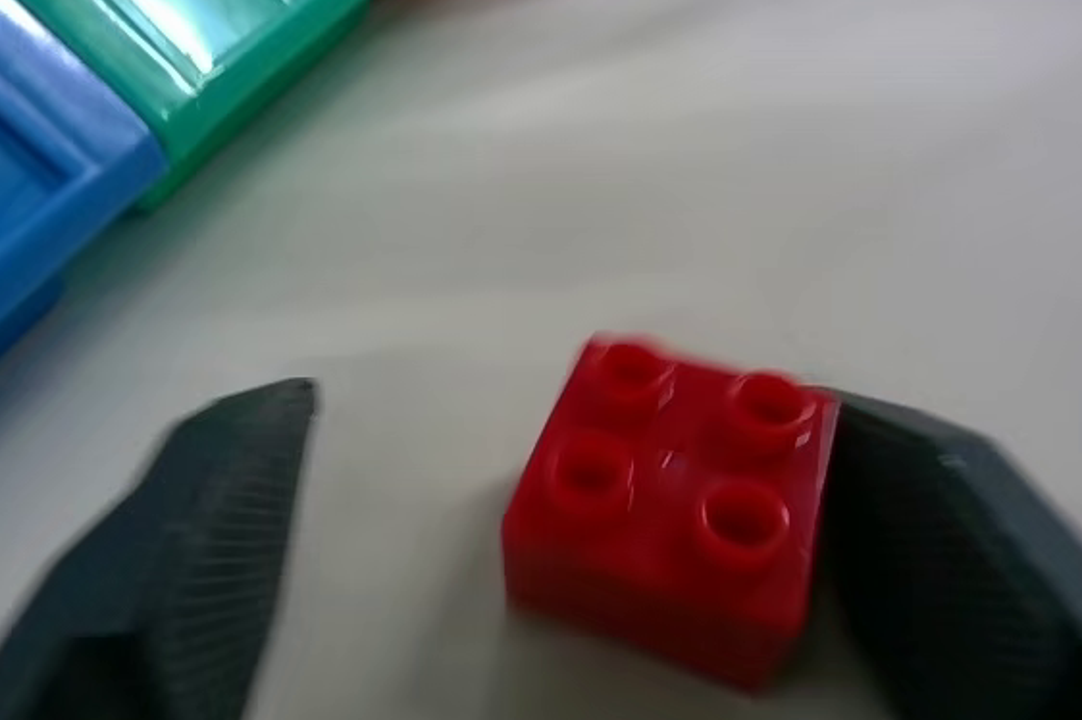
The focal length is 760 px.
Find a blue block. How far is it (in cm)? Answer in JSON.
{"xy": [18, 153], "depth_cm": 11.4}
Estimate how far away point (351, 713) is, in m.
0.086
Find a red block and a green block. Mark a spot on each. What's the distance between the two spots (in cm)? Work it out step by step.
Red block: pixel (665, 513), depth: about 8.3 cm
Green block: pixel (199, 2), depth: about 13.9 cm
Gap in the image plane: about 11.1 cm
Depth gap = 13.9 - 8.3 = 5.6 cm
Distance = sqrt(gap in the image plane^2 + depth gap^2) = sqrt(11.1^2 + 5.6^2) = 12.4 cm
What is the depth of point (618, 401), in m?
0.091
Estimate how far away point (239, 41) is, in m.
0.142
